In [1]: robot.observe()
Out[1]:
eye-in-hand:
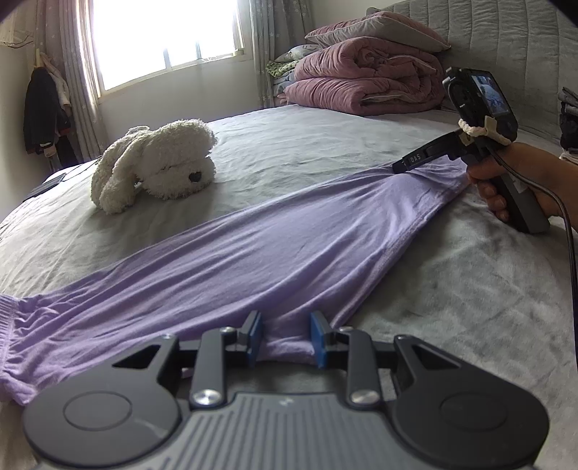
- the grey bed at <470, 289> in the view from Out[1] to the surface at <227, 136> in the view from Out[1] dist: 763 millimeters
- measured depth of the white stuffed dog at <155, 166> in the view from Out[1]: 340 millimeters
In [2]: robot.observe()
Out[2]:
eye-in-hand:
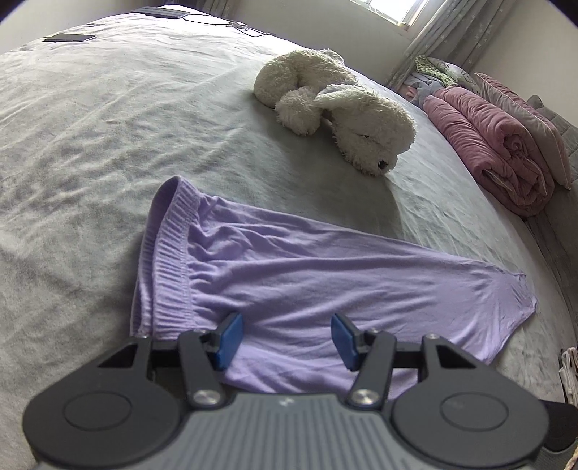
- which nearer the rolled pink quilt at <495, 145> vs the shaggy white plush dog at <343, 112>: the shaggy white plush dog
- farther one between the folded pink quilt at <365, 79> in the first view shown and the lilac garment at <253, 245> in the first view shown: the folded pink quilt
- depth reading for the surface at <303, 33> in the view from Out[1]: 1828 millimeters
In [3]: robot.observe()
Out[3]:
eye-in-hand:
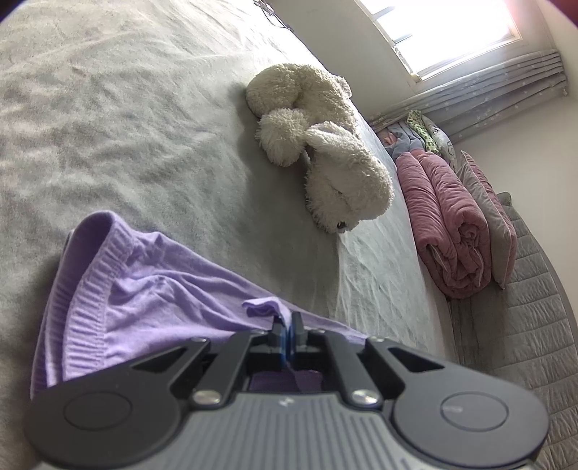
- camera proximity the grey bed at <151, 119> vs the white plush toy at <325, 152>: the grey bed
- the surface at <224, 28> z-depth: 389 millimeters
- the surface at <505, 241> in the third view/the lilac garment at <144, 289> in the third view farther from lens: the surface at <505, 241> in the third view
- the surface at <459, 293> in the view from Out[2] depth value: 285 millimeters
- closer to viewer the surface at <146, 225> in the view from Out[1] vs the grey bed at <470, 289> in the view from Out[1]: the grey bed at <470, 289> in the view from Out[1]
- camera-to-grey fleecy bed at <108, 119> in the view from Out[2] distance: 224 millimeters
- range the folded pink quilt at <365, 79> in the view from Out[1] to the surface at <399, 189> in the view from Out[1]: 740 millimeters
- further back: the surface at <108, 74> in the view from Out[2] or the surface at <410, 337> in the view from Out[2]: the surface at <108, 74> in the view from Out[2]
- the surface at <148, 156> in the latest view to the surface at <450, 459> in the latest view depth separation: 142 millimeters
